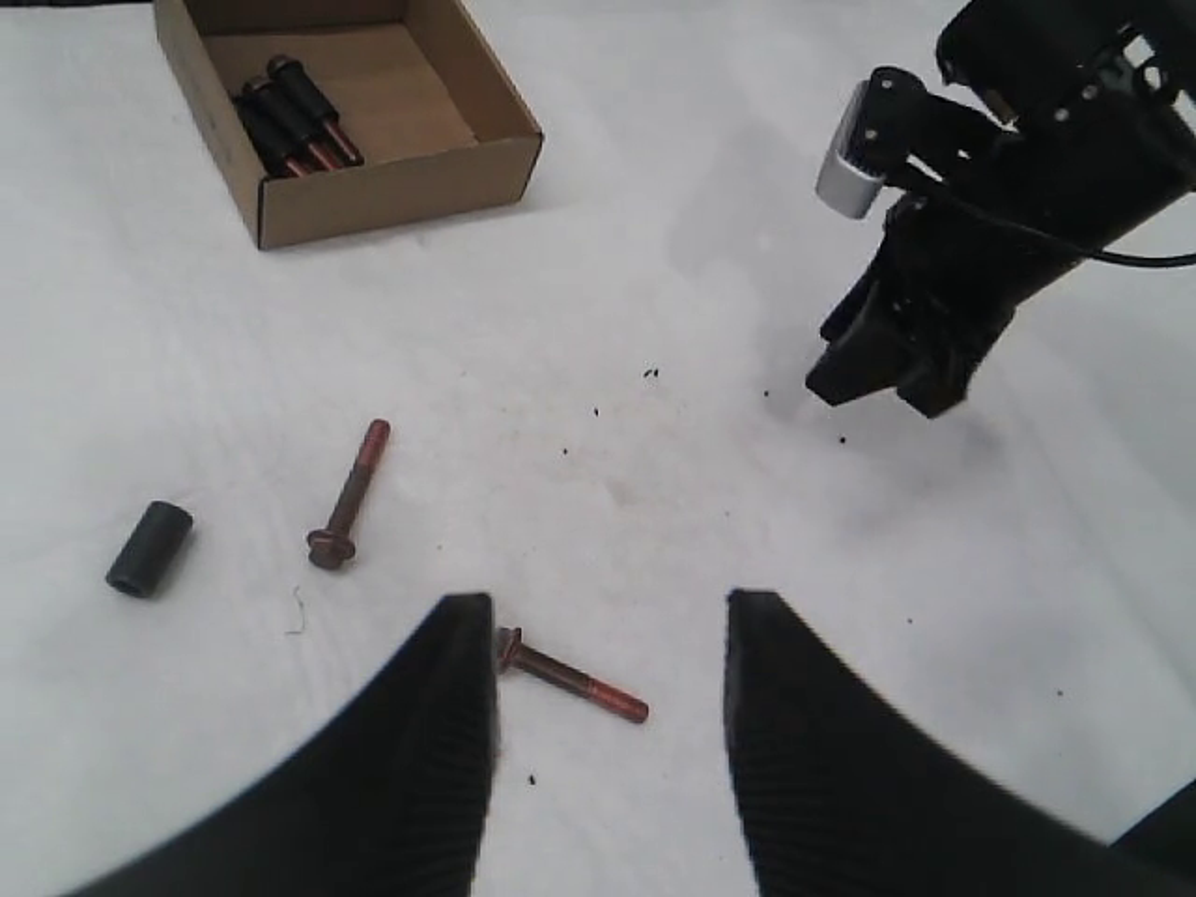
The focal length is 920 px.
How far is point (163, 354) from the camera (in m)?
0.413
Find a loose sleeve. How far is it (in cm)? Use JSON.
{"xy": [150, 548], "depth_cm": 35.3}
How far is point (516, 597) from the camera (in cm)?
40.8
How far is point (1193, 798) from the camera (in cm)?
47.5
